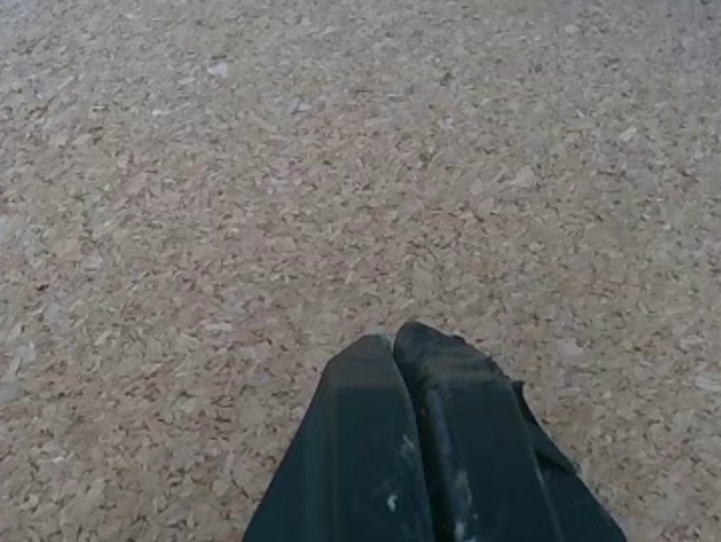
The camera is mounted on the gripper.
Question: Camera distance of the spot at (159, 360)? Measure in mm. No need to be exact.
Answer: roughly 106 mm

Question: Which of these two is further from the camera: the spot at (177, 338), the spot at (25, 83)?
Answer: the spot at (25, 83)

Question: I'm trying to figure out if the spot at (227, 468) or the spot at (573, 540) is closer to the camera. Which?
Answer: the spot at (573, 540)

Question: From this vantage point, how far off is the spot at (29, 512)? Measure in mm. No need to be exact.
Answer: roughly 91 mm

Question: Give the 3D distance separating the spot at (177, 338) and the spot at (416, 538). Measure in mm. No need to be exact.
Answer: roughly 56 mm

